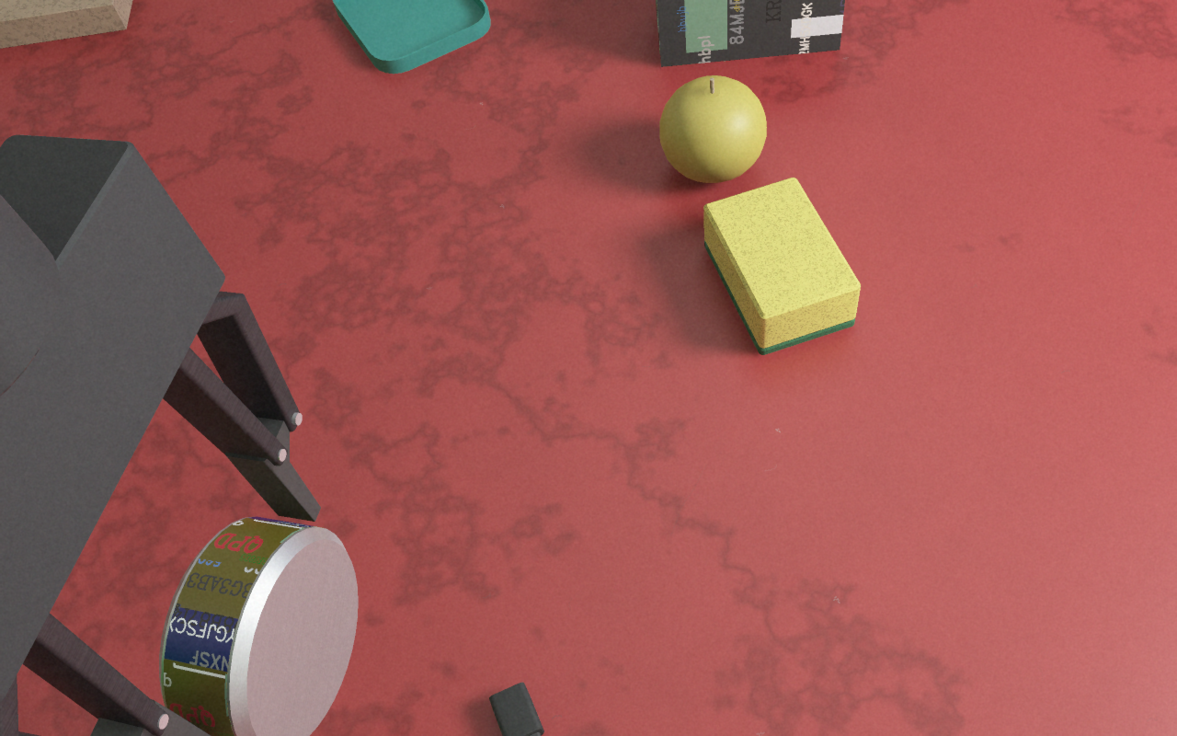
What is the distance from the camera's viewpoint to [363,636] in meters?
0.562

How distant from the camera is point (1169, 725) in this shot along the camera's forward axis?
1.634ft

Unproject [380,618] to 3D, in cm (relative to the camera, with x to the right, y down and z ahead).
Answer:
(-10.7, 12.9, 56.7)

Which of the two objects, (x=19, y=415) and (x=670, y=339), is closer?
(x=19, y=415)

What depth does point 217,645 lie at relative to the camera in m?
0.370

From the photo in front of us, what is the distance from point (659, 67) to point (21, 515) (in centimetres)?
60.2

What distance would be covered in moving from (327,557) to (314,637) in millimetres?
30

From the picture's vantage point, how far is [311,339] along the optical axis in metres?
0.674

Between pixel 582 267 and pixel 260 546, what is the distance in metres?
0.339

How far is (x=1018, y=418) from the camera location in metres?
0.594

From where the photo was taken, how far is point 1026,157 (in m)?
0.697

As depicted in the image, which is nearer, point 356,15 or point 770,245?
point 770,245

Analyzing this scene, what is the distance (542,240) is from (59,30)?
1.495ft

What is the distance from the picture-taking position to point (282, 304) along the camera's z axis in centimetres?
69.2

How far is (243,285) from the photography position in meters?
0.704

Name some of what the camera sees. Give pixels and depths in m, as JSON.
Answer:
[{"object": "sponge", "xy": [780, 266], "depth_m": 0.620}]

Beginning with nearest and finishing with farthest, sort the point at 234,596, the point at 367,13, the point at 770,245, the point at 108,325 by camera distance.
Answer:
the point at 108,325 < the point at 234,596 < the point at 770,245 < the point at 367,13

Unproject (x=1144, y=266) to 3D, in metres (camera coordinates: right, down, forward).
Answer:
(0.324, -0.059, 0.641)
